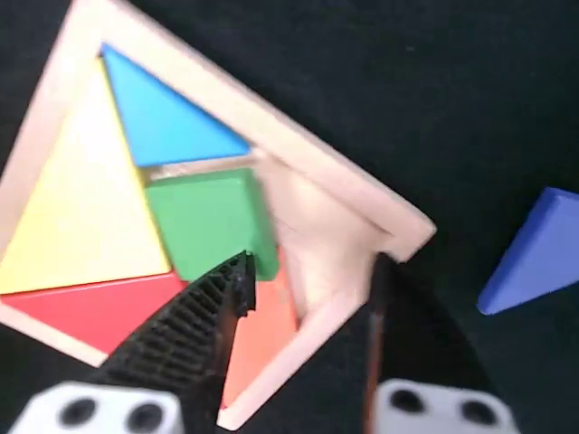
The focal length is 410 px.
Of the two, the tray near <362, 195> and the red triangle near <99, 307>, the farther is the red triangle.
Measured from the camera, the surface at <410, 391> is 7.7 cm away.
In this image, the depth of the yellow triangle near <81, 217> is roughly 13.9 cm.
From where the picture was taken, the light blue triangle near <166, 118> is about 12.2 cm away.
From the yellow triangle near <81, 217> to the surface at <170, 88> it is 5.5 cm.
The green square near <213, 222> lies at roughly 13.4 cm from the camera.
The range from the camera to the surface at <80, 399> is 7.6 cm.
